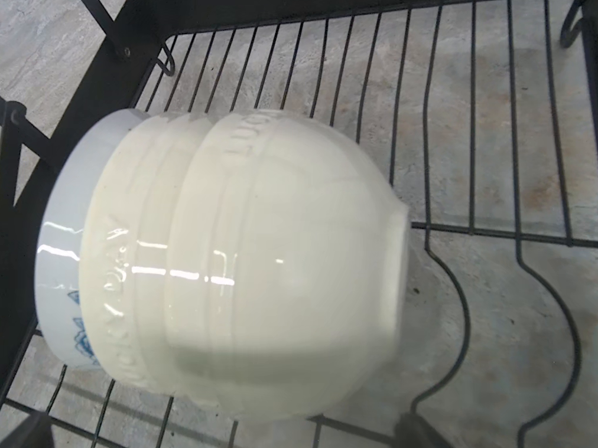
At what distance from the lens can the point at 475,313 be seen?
0.680 ft

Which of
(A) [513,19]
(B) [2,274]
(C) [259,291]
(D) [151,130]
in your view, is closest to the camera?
(C) [259,291]

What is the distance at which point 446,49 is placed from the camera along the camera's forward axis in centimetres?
27.7

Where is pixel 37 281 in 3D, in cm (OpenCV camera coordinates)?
(-9.3, 1.9, 12.7)

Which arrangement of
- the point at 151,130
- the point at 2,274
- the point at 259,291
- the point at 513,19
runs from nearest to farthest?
the point at 259,291 < the point at 151,130 < the point at 2,274 < the point at 513,19

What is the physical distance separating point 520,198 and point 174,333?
0.188m

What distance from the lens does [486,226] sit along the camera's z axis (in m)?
0.223

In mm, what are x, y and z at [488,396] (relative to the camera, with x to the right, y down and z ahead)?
(78, 69, 192)

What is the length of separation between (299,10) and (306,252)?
22.8 cm

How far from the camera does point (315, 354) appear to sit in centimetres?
12.0

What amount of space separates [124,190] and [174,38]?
0.241m

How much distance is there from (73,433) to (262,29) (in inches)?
11.98

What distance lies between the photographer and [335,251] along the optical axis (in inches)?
4.72

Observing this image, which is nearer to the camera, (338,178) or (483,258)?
(338,178)

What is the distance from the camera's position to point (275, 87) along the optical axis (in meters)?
0.293

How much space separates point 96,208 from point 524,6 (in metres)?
0.290

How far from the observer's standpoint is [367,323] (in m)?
0.126

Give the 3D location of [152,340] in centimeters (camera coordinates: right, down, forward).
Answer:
(-4.8, 3.5, 12.2)

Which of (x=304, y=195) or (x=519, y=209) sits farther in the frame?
(x=519, y=209)

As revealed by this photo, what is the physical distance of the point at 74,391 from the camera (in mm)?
223

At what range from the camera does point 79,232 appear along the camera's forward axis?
0.124 metres

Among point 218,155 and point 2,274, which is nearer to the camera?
point 218,155

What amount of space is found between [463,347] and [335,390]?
9.4 cm
